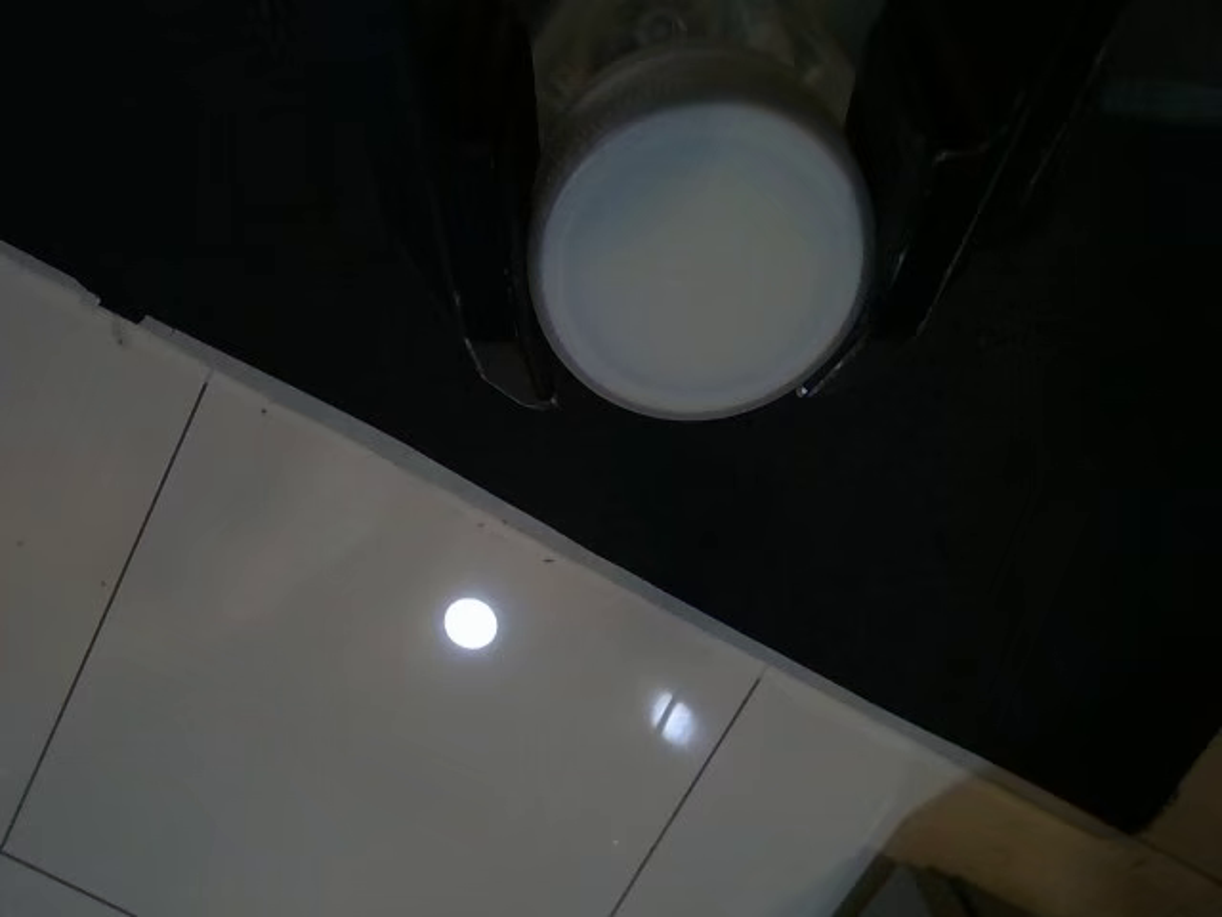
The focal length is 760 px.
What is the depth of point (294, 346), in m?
0.698
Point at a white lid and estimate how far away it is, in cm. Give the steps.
Pixel: (701, 243)
Opposite edges: (537, 259), (863, 259)
Apparent span = 863 - 537 = 326 px
Physical span ~ 3.3 cm
Distance from the camera = focal length * physical span / apparent span = 760 * 3.3 / 326 = 7.7 cm
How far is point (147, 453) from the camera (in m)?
0.724
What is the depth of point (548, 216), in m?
0.074
